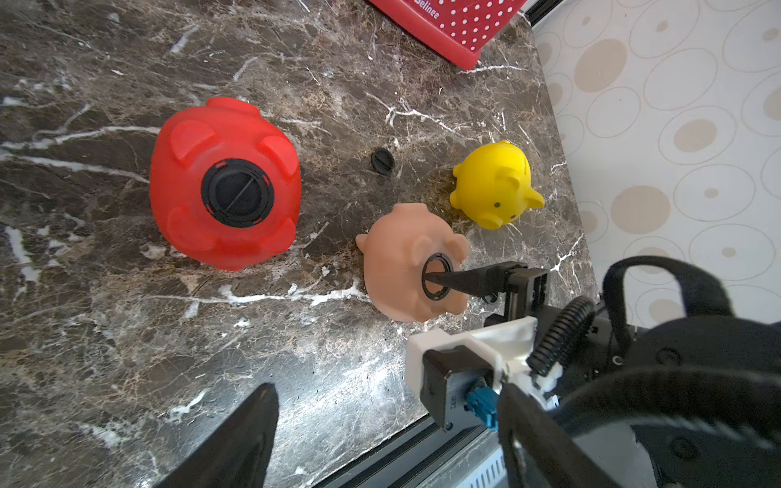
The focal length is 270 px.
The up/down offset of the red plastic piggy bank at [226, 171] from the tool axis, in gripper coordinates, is 0.05 meters up.
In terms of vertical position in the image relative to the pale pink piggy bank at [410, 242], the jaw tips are further down.
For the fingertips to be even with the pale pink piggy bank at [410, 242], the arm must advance 0.16 meters.
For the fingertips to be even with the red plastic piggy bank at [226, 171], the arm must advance 0.12 meters.
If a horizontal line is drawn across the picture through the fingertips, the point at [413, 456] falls below it.
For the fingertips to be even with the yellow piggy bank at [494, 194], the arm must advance 0.29 meters.
